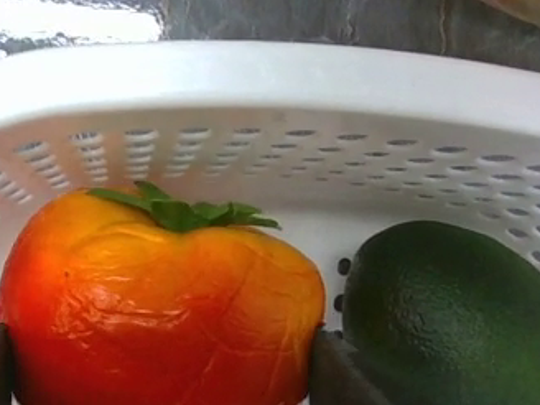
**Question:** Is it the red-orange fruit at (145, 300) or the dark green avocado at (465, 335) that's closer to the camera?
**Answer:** The red-orange fruit

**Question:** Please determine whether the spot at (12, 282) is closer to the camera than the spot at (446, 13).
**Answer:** Yep

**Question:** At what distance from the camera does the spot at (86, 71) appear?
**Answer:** 11.2 centimetres

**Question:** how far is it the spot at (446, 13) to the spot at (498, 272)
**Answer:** 9.5 centimetres

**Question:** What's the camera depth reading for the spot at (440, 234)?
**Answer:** 18.0 centimetres

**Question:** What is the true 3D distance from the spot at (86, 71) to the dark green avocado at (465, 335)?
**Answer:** 11.3 centimetres

